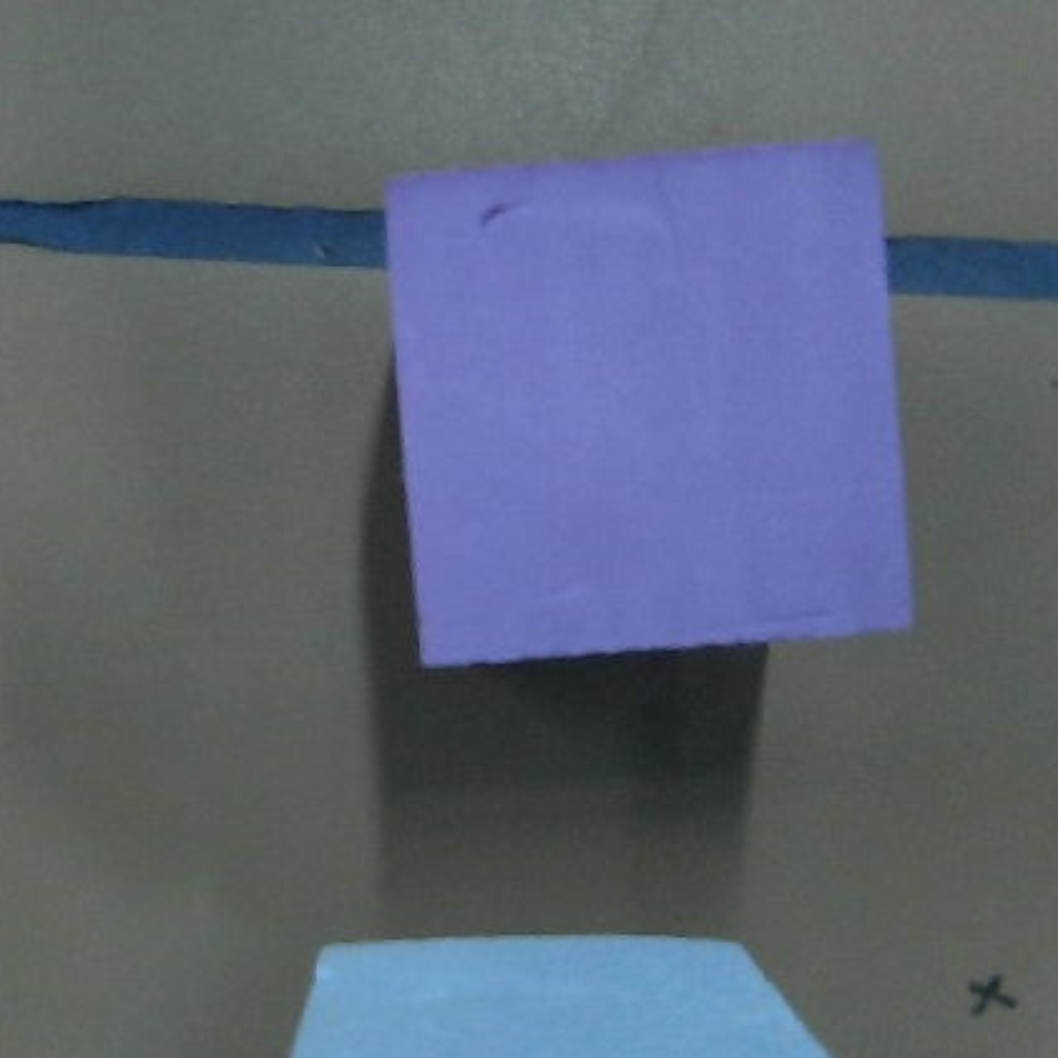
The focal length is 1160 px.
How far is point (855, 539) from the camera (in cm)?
13.9
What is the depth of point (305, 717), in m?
0.200
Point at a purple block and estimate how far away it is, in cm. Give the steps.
Position in the image: (644, 345)
Edges: (403, 421), (892, 383)
Apparent size = sqrt((892 - 403)^2 + (421 - 383)^2) = 490 px
Actual size ≈ 5.9 cm
Depth = focal length * actual size / apparent size = 1160 * 5.9 / 490 = 14.0 cm
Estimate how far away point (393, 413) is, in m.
0.200
